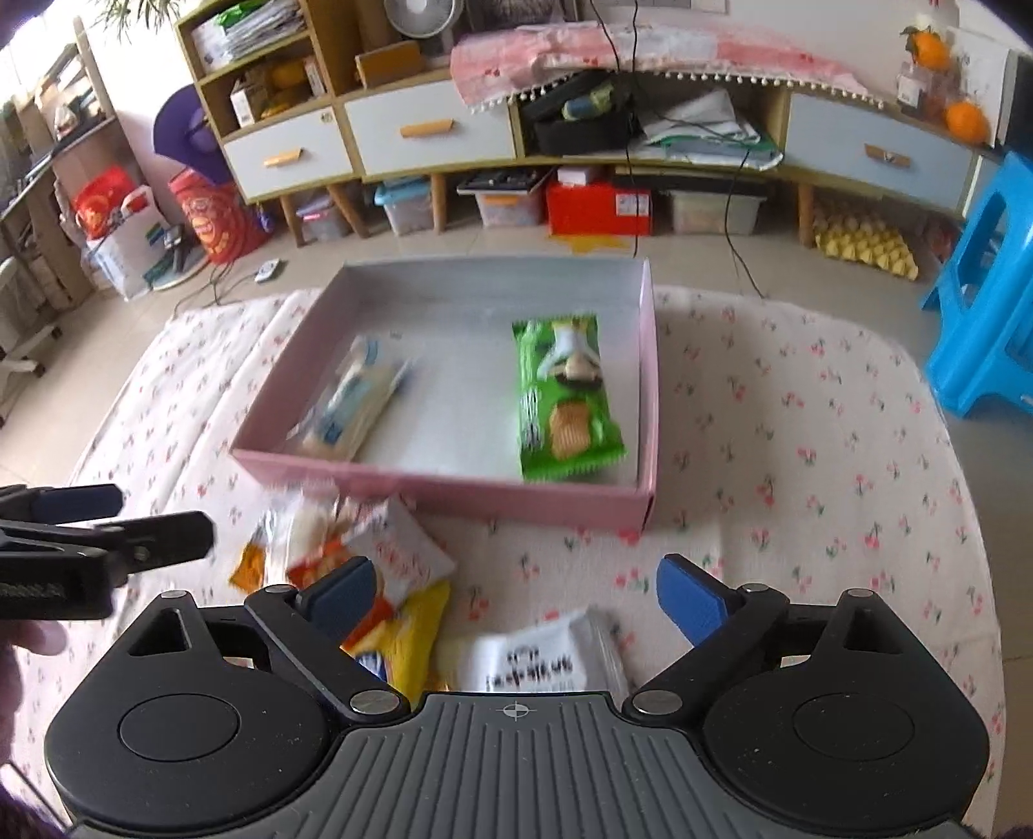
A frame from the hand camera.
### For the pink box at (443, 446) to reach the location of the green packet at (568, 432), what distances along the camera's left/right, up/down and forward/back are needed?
Right: 7.4 centimeters, up: 0.8 centimeters and back: 5.0 centimeters.

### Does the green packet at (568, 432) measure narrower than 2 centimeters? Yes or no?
No.

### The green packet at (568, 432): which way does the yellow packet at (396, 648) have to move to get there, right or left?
Right.

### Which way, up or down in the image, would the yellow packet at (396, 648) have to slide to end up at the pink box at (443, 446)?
Up.

